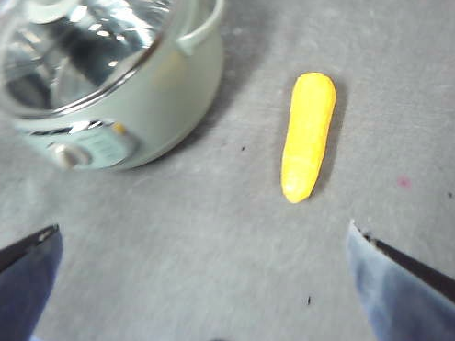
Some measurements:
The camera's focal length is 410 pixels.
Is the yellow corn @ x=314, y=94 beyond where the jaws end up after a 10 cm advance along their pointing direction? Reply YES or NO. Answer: YES
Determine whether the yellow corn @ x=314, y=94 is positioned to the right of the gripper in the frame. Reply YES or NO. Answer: YES
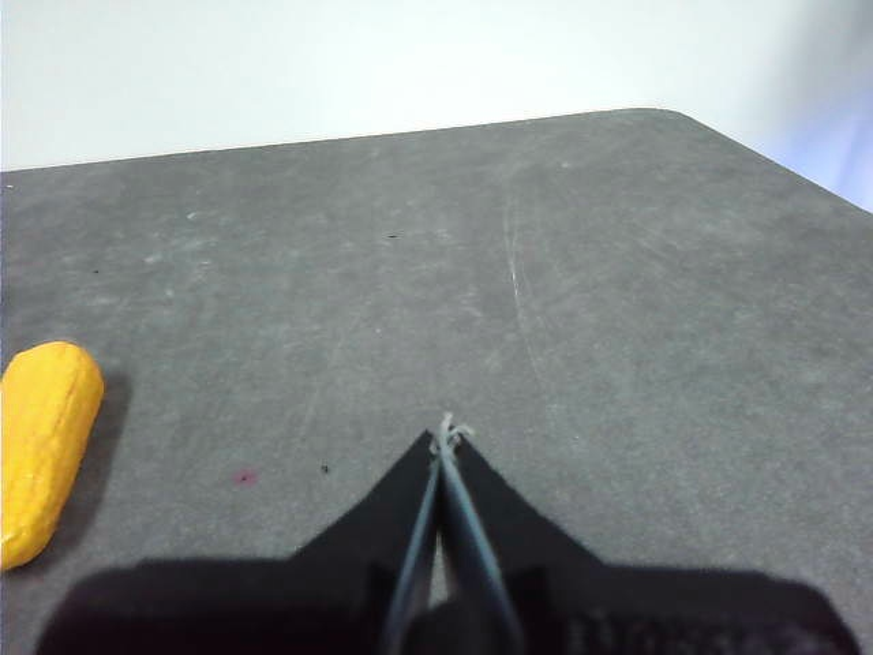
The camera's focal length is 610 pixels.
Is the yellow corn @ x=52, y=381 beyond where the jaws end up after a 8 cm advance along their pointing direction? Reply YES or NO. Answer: YES
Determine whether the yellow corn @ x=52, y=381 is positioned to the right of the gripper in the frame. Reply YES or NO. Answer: NO
